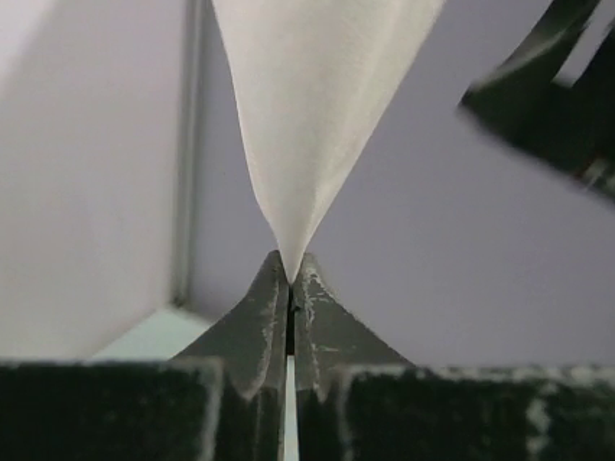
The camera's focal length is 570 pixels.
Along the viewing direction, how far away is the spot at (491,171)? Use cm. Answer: 82.5 cm
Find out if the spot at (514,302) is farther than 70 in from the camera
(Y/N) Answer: N
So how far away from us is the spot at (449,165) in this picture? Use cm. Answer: 84.9 cm
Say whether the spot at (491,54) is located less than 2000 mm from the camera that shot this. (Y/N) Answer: Y
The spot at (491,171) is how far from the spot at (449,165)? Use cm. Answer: 6.1 cm
